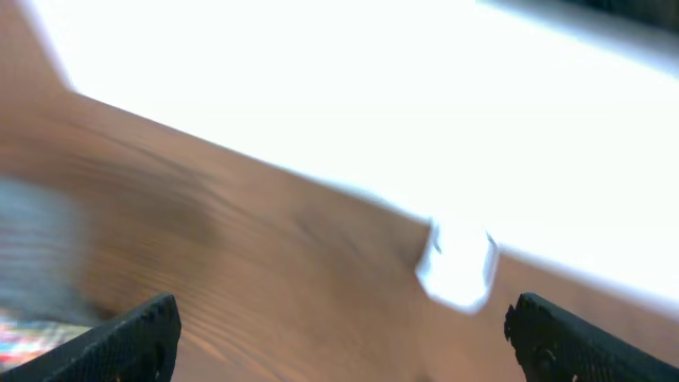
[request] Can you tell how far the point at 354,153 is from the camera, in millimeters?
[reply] 593
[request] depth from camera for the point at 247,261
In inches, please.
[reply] 21.7
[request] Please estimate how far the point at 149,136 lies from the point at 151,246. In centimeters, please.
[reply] 24.7
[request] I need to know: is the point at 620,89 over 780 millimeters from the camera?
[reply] No
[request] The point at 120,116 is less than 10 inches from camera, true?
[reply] No
